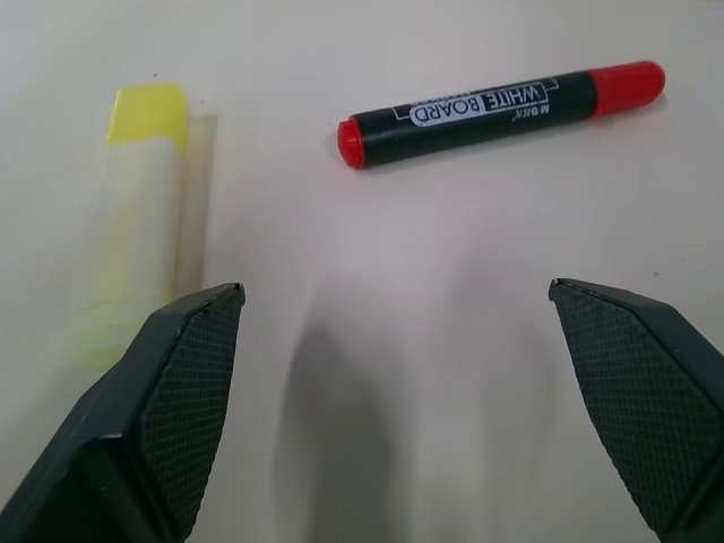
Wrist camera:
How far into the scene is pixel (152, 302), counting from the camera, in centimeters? 12 cm
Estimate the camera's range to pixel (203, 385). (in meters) 0.07 m
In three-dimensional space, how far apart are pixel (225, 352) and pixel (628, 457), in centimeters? 7 cm
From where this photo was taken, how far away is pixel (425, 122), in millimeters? 153 mm
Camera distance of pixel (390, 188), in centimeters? 16 cm
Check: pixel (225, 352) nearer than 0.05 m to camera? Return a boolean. false
